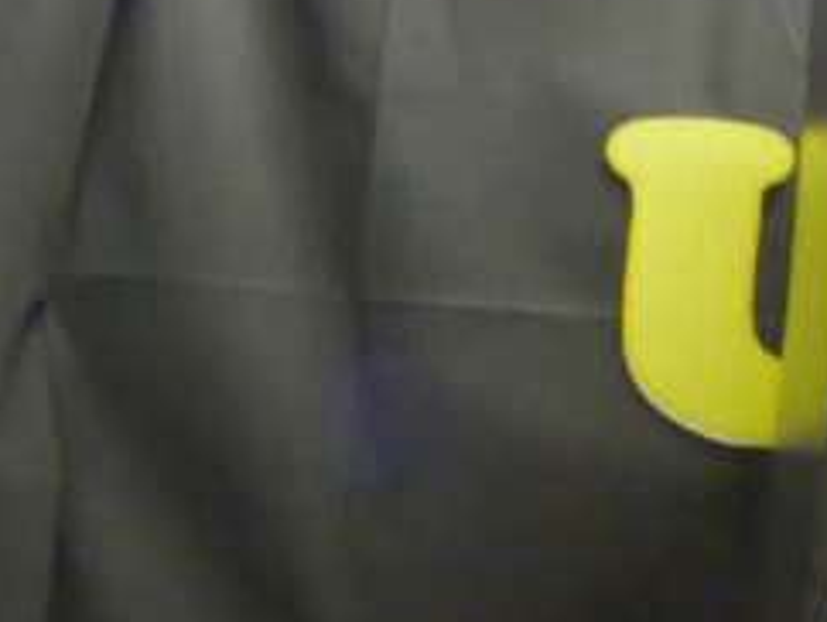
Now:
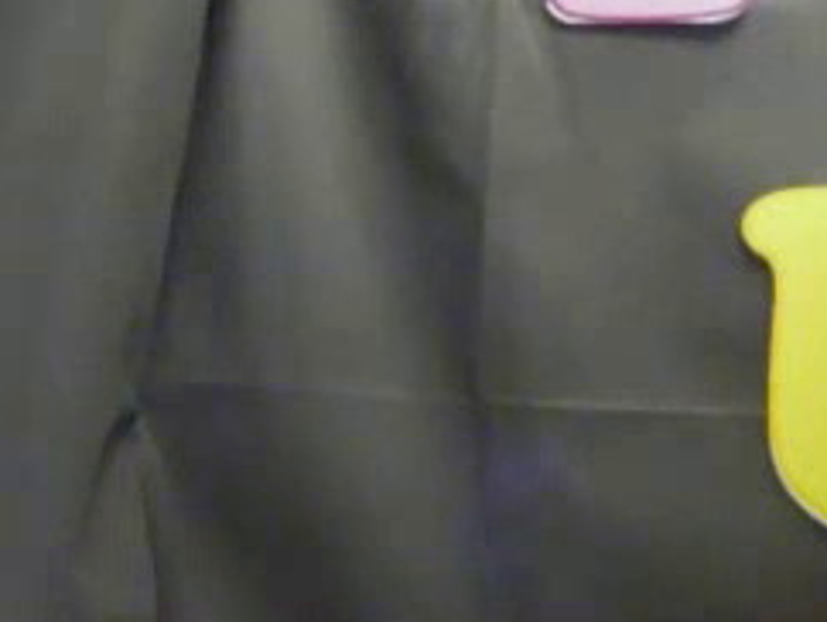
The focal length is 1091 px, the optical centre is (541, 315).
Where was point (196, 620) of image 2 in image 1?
[93, 503]
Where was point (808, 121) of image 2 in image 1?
[671, 59]
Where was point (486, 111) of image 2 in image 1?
[381, 37]
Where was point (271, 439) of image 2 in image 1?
[169, 332]
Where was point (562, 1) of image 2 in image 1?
out of view
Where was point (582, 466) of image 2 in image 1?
[453, 361]
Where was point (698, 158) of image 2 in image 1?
[571, 88]
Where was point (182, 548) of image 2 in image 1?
[82, 435]
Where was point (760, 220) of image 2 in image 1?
[622, 145]
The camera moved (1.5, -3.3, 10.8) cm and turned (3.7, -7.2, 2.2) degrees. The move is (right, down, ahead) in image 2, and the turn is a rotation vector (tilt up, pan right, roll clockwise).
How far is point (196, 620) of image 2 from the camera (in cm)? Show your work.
Match in image 1: (93, 503)
Lens distortion: too large to triangulate
Depth: about 106.0 cm
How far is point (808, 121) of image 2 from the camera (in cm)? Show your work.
Match in image 1: (671, 59)
Lens distortion: too large to triangulate
Depth: about 98.2 cm
